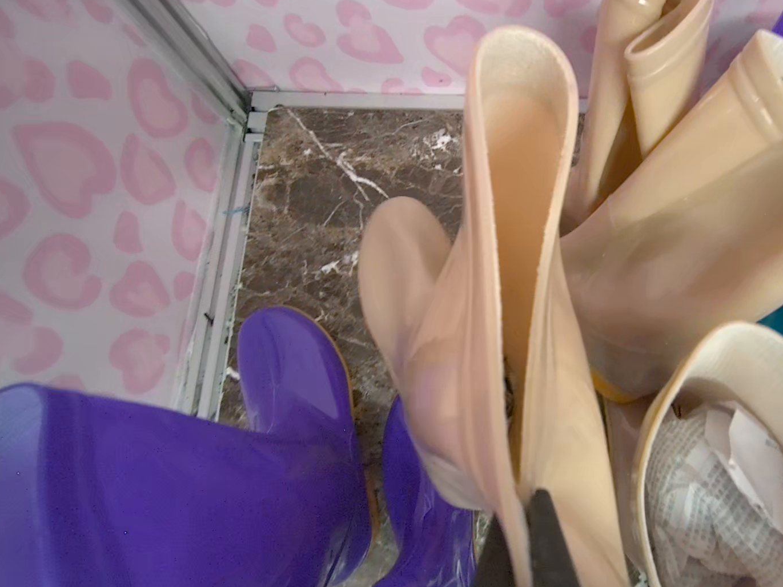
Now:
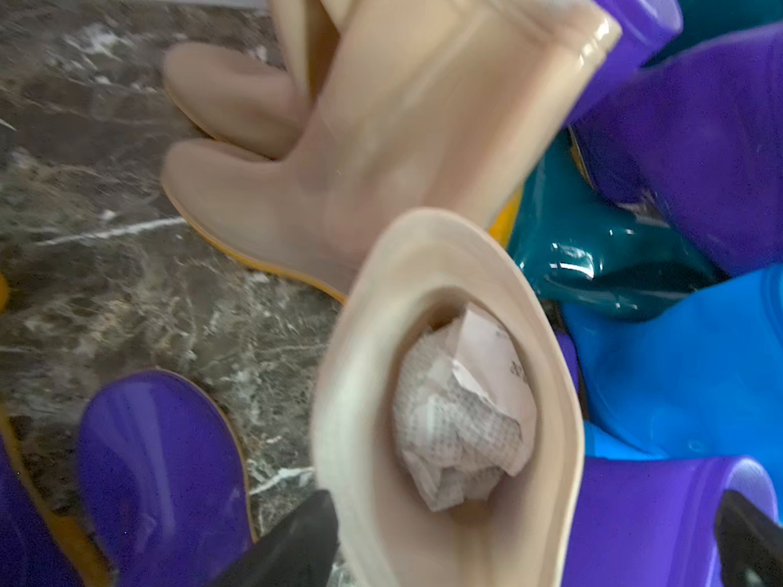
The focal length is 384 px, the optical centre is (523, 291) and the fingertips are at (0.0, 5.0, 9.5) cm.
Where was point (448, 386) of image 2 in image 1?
[709, 479]
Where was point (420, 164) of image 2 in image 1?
[688, 264]
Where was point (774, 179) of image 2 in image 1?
out of view
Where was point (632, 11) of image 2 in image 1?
out of view
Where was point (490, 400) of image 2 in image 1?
[764, 510]
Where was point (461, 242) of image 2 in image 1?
[769, 357]
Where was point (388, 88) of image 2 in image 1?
[674, 197]
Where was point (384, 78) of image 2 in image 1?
[674, 189]
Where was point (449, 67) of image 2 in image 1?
[745, 186]
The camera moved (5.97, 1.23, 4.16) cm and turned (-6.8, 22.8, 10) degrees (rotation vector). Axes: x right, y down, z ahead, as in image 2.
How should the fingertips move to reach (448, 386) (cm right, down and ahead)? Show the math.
Match in image 1: (709, 479)
Lens distortion: small
Without the rotation = (709, 479) rotated by (6.8, -22.8, -10) degrees = (561, 391)
Disparity in x = 561 - 448 = 113 px
Pixels from centre = 561 - 523 = 38 px
Depth = (focal length * move right - pixels from centre * move ahead) / disparity = (384 * 5.97 - 38 * 4.16) / 113 = (2292.48 - 158.08) / 113 = 2134.4 / 113 = 18.9 cm
Right of the camera: about -3.6 cm
Down from the camera: about 4.3 cm
Offset = (right, down, depth) - fingertips = (-3.6, 4.3, 18.9) - (0.0, 5.0, 9.5) = (-3.6, -0.7, 9.4) cm
Would closing now pinch that exact spot? no
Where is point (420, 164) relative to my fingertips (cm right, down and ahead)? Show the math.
Match in image 1: (688, 264)
Lens distortion: small
Without the rotation = (688, 264) rotated by (6.8, -22.8, -10) degrees = (518, 207)
Disparity in x = 518 - 420 = 98 px
Pixels from centre = 518 - 523 = -5 px
Depth = (focal length * move right - pixels from centre * move ahead) / disparity = (384 * 5.97 - (-5) * 4.16) / 98 = (2292.48 - (-20.8)) / 98 = 2313.28 / 98 = 23.6 cm
Right of the camera: about -6.3 cm
Down from the camera: about -7.3 cm
Offset = (right, down, depth) - fingertips = (-6.3, -7.3, 23.6) - (0.0, 5.0, 9.5) = (-6.3, -12.3, 14.1) cm
Would closing now pinch that exact spot? no
